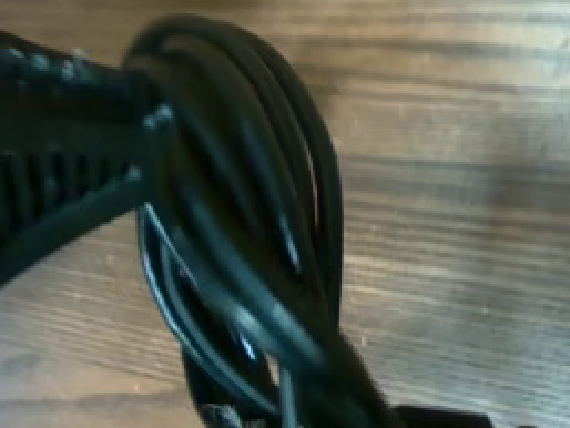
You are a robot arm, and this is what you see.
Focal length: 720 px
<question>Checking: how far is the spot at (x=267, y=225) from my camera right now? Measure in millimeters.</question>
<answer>124 millimeters</answer>
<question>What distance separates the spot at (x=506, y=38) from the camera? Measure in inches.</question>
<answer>7.5 inches</answer>
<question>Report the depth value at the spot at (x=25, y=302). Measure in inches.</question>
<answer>12.3 inches</answer>
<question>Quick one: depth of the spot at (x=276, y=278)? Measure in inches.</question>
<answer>4.6 inches</answer>
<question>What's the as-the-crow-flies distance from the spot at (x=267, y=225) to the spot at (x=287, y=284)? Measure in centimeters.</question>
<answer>1.3 centimeters</answer>
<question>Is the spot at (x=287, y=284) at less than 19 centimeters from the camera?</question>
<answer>Yes</answer>
